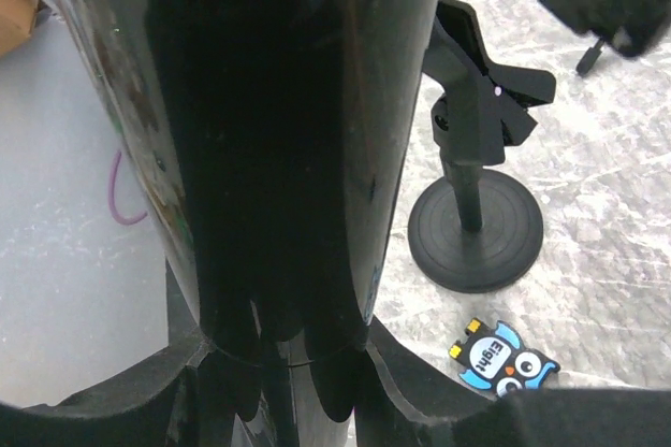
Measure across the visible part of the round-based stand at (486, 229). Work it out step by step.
Real size ≈ 10.8 cm
Edges: (410, 246), (542, 218)
Size in the image = sqrt((542 - 410)^2 + (246 - 218)^2) = 135 px
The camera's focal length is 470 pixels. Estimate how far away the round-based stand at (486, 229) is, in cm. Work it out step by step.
Depth = focal length * real size / size in the image = 470 * 10.8 / 135 = 37.6 cm
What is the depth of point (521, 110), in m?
0.209
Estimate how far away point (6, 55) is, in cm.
75.1
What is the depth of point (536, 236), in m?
0.375
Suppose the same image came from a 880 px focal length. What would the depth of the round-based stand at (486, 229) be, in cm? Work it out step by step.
Depth = focal length * real size / size in the image = 880 * 10.8 / 135 = 70.4 cm
